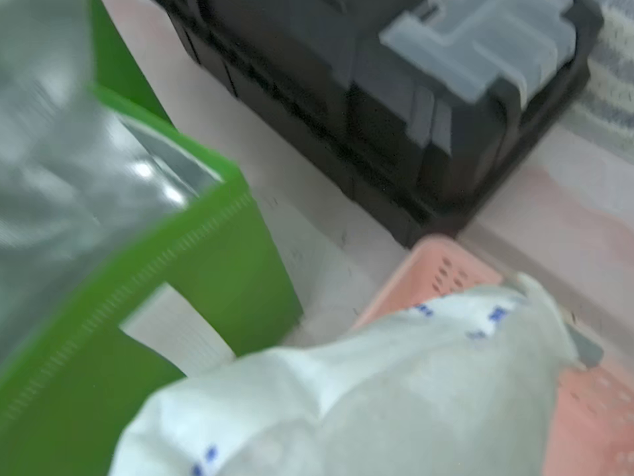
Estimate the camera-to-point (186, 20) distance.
About 0.431 meters.
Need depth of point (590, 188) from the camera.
About 0.435 meters.
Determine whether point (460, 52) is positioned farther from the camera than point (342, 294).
No
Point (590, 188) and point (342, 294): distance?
roughly 0.279 meters
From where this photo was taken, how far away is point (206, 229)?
It's about 0.204 meters away.
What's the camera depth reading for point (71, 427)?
About 0.206 meters.
